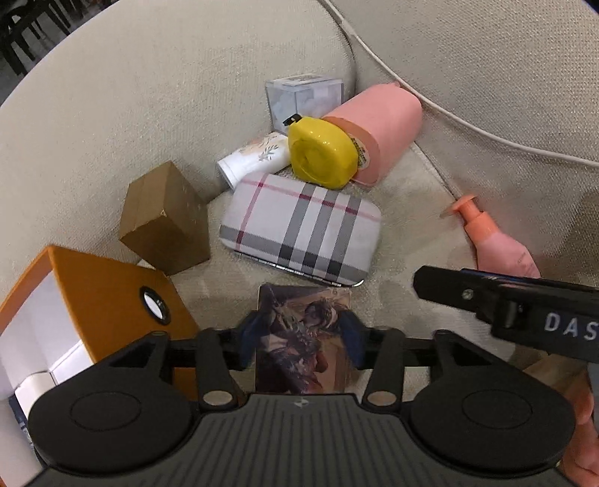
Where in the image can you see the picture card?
(303, 337)

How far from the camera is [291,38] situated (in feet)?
0.58

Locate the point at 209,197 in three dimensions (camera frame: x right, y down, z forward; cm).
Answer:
(-8.0, -4.6, 22.9)

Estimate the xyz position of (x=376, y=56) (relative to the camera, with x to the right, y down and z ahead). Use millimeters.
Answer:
(62, -162, 185)

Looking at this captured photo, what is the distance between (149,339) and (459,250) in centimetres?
20.9

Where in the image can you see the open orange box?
(101, 300)

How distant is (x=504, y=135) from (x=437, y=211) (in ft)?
0.27

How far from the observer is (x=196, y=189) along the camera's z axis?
0.21 meters

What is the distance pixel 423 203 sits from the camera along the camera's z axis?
20.1 centimetres

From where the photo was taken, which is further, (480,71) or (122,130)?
(122,130)

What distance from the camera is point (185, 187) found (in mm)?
191

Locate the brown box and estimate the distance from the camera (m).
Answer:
(165,221), 0.159 m

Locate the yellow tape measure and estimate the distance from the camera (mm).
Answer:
[322,152], 172 mm

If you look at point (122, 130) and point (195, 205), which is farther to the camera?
point (195, 205)

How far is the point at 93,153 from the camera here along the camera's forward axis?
0.15 meters

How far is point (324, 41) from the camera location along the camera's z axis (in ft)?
0.60

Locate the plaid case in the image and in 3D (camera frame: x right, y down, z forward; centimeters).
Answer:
[303,232], at (0.1, -1.2, 17.3)

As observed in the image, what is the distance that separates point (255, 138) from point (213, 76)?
62mm

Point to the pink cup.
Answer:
(378, 127)

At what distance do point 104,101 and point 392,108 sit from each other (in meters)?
0.21

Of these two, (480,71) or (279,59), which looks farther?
(279,59)

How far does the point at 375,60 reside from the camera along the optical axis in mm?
190

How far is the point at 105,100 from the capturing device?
146mm
